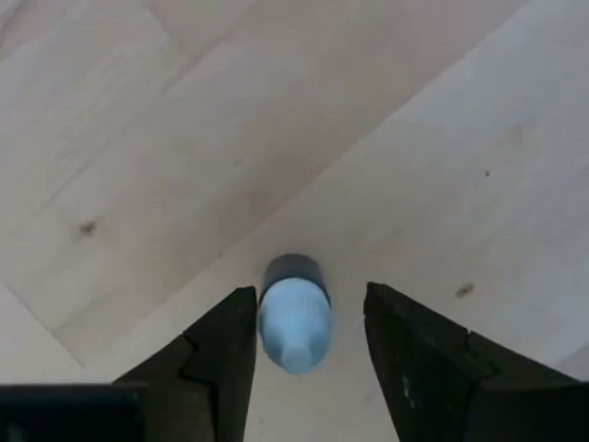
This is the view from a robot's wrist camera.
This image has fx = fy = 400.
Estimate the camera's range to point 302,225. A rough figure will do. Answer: Roughly 118 millimeters.
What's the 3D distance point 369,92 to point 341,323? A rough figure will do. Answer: Roughly 68 millimeters.
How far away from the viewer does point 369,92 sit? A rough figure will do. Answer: Roughly 112 millimeters.
